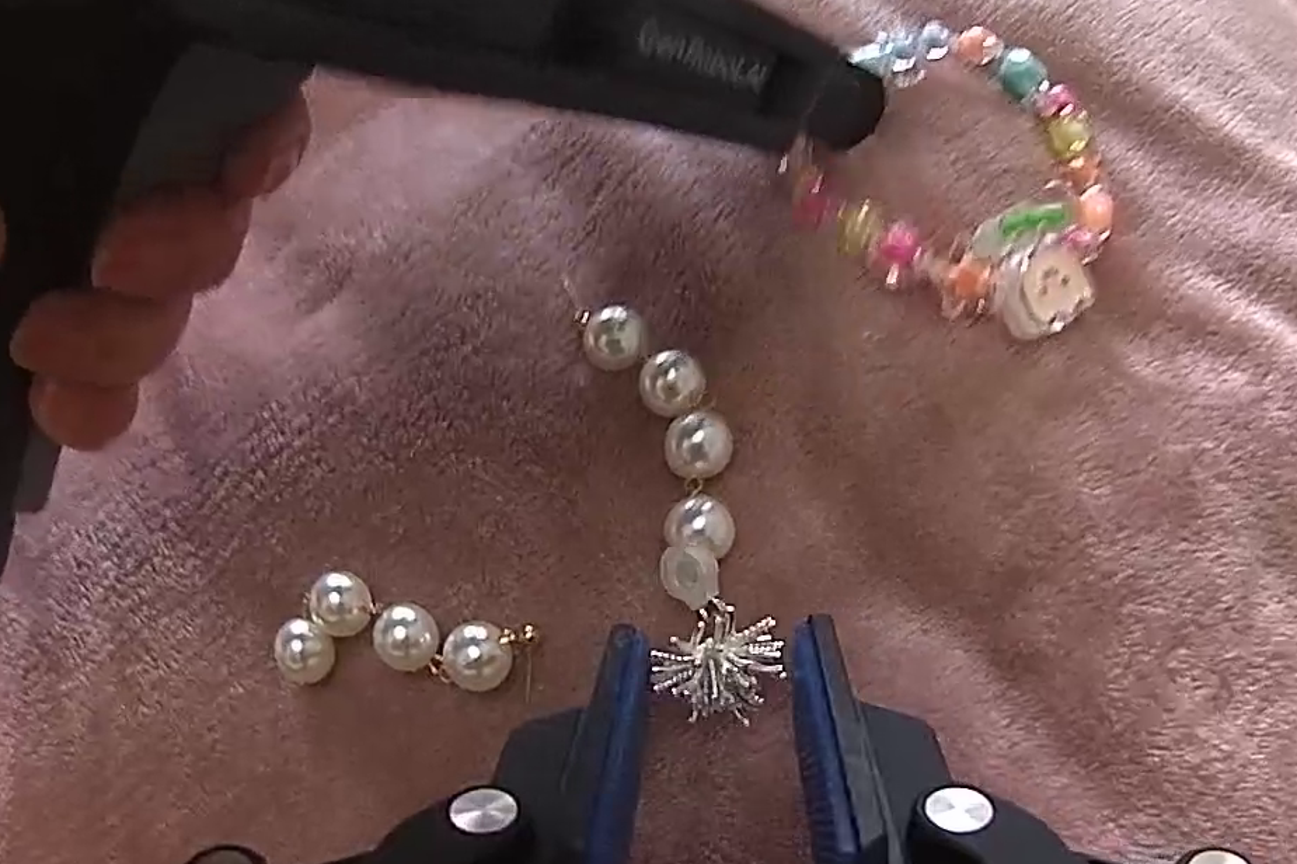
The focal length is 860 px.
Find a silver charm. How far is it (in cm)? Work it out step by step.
Pixel: (721, 672)
Edges: (687, 703), (761, 618)
Size in the image = sqrt((761 - 687)^2 + (703 - 618)^2) = 113 px
Physical size ≈ 1.8 cm
Distance = focal length * physical size / size in the image = 860 * 1.8 / 113 = 13.7 cm
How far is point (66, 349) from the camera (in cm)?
9.3
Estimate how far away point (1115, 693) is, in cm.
12.2
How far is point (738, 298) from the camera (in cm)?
16.2
